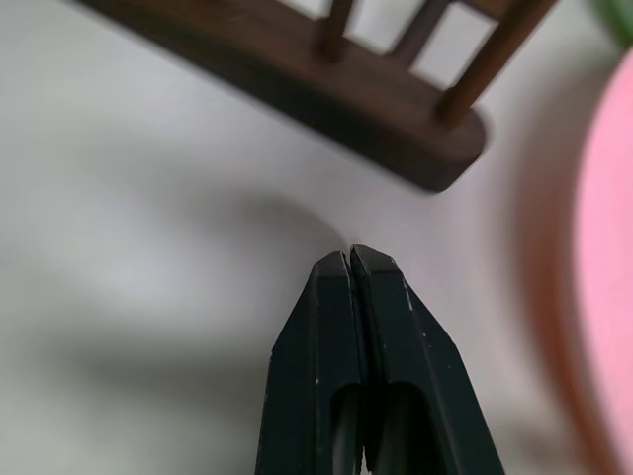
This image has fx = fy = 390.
Input: The point at column 67, row 281 and the point at column 462, row 223: distance?
Options: 0.109 metres | 0.197 metres
Output: 0.109 metres
Input: I'm trying to tell which is farther from the camera, the point at column 112, row 430 or the point at column 259, row 182.
Options: the point at column 112, row 430 | the point at column 259, row 182
Output: the point at column 259, row 182
Input: Does the gap between the lens and the point at column 67, row 281 exceed 0.064 metres?
Options: No | Yes
Output: Yes
